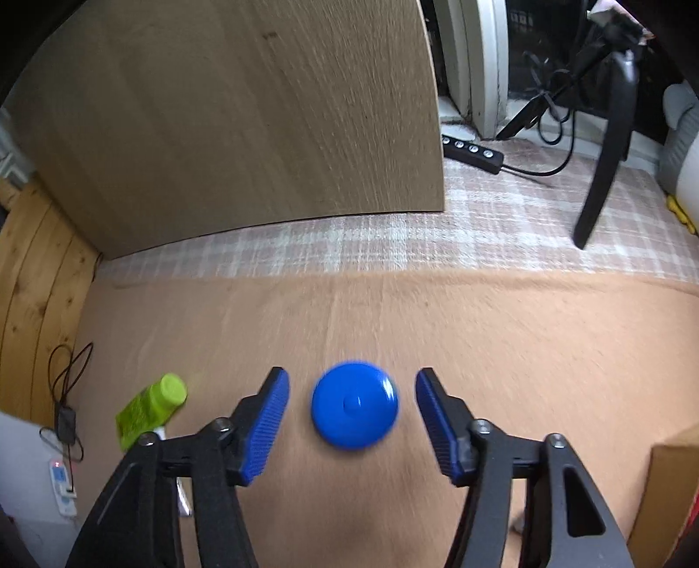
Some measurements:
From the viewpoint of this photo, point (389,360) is 15 centimeters away.
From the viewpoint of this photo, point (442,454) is 7 centimeters away.
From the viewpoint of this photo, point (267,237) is 22 centimeters away.
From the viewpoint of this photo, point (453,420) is 8 centimeters away.
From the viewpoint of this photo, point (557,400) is 11 centimeters away.
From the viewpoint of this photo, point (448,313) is 15 centimeters away.
